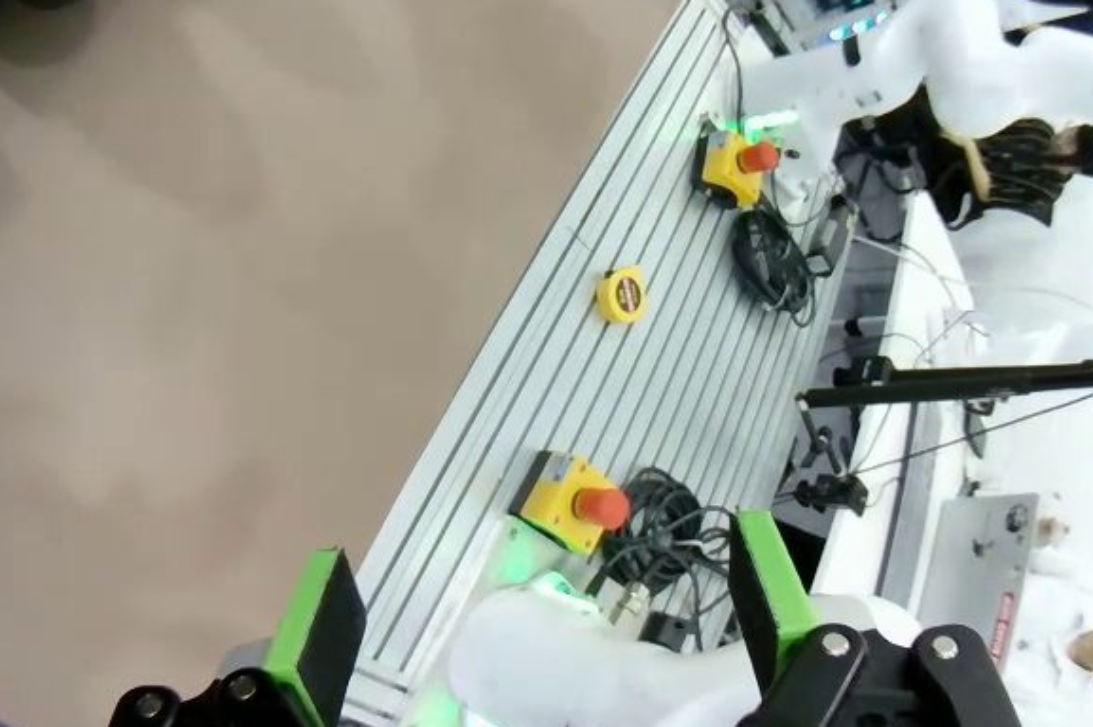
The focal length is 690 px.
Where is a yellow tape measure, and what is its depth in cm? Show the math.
Location: (620, 290)
Opposite edges: (621, 267), (621, 322)
Apparent size = 322 - 267 = 55 px
Physical size: about 6.0 cm
Depth = focal length * physical size / apparent size = 690 * 6.0 / 55 = 75.3 cm
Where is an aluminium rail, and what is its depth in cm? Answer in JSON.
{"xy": [680, 322], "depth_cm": 83.2}
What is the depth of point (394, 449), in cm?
43.5
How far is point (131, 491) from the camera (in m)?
0.329
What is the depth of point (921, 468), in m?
1.059
